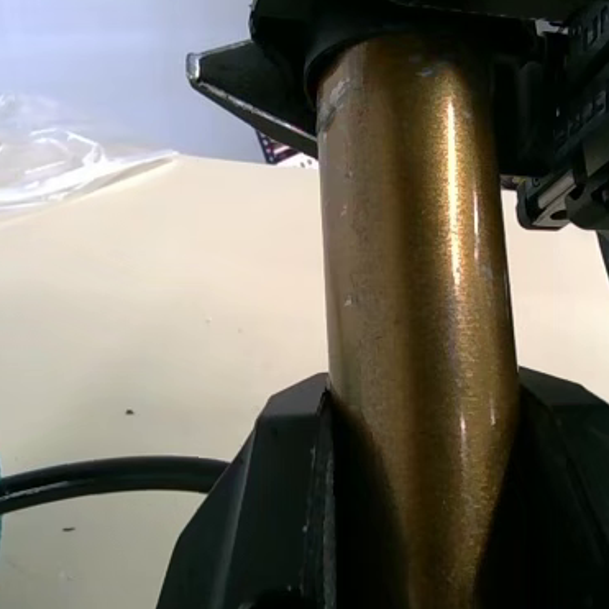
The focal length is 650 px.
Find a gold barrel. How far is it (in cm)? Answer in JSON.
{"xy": [419, 322], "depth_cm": 7.5}
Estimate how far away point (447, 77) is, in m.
0.081
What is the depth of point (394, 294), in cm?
7.6
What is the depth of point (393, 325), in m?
0.076
